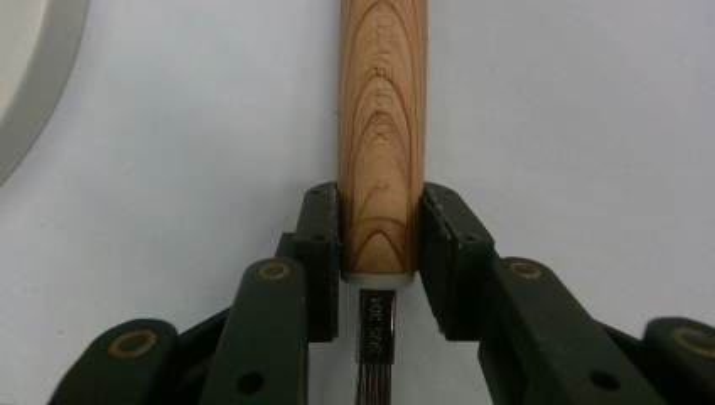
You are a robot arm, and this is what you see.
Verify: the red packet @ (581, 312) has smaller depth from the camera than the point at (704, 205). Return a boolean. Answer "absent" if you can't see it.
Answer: absent
What depth would a depth sensor at the camera report for the point at (579, 205)?
Answer: 11.4 centimetres
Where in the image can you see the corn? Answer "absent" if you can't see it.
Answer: absent
Do you see a metal shaft anywhere? Return a boolean.
Answer: True
Point to a handle, then give the depth in cm. Answer "absent" if you can't see it.
Answer: (381, 127), 8.5 centimetres
